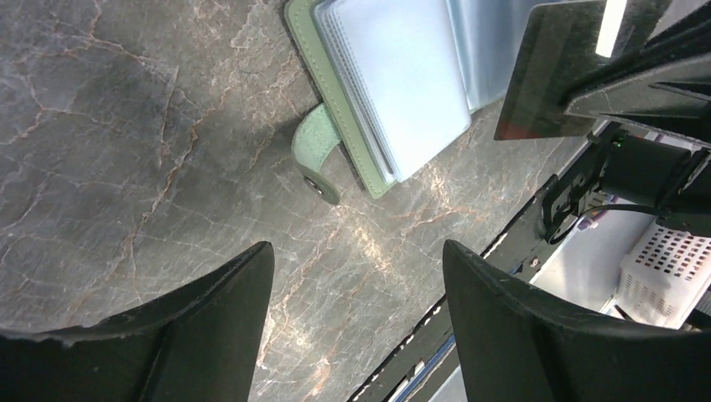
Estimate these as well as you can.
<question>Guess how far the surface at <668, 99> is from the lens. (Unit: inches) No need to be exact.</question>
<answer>Its depth is about 7 in.</answer>
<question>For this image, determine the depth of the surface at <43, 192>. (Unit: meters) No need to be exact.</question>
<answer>It's roughly 0.11 m from the lens.</answer>
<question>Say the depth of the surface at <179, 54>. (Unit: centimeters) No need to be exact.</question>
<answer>It's 12 cm away.</answer>
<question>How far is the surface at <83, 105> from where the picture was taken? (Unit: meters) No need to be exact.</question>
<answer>Approximately 0.11 m.</answer>
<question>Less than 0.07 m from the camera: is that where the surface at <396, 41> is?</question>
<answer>Nope.</answer>
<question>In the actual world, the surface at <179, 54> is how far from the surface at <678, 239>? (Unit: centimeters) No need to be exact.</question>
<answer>Around 78 cm.</answer>
